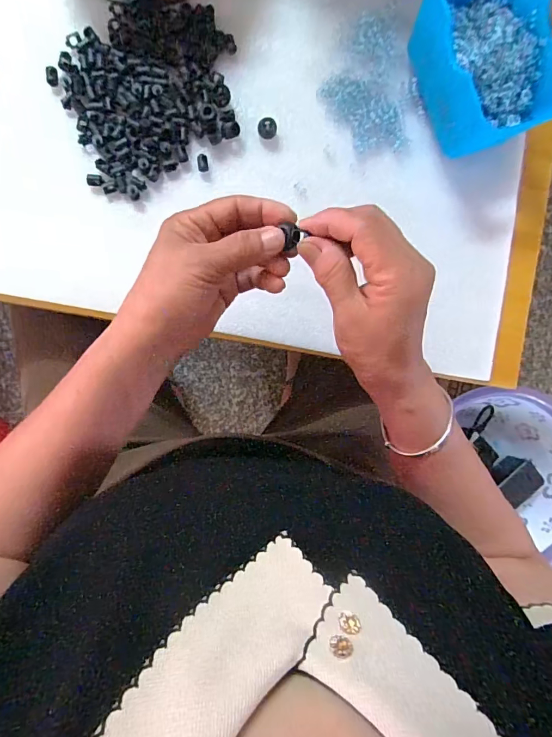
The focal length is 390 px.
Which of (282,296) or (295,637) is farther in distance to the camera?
(282,296)

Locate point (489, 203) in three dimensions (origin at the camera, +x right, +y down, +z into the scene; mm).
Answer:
(217, -166, 429)

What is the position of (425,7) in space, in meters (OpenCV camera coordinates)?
(0.128, -0.311, 0.368)

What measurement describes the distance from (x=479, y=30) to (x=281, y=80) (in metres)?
0.174

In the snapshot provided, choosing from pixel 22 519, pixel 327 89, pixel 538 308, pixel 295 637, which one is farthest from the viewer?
pixel 538 308

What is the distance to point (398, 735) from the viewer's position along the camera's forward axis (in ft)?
0.457

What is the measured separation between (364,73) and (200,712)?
1.682 feet

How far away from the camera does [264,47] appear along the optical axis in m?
0.400

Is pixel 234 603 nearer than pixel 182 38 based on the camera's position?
Yes

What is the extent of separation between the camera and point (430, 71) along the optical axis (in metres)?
0.388

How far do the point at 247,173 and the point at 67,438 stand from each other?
0.297 meters

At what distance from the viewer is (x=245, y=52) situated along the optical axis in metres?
0.395

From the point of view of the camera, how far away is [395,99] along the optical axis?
413mm

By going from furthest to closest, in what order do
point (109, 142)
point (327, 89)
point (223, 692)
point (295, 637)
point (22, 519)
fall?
point (327, 89), point (109, 142), point (22, 519), point (295, 637), point (223, 692)

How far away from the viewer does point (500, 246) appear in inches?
16.64

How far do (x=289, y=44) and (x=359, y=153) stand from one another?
12.5cm

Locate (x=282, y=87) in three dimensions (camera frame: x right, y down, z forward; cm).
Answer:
(0.4, -27.5, 40.5)

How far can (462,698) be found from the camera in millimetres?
158

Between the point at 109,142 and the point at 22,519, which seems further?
the point at 109,142

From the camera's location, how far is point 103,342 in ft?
0.819

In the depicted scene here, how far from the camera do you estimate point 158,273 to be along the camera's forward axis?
0.243 m

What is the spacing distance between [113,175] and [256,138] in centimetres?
14.3
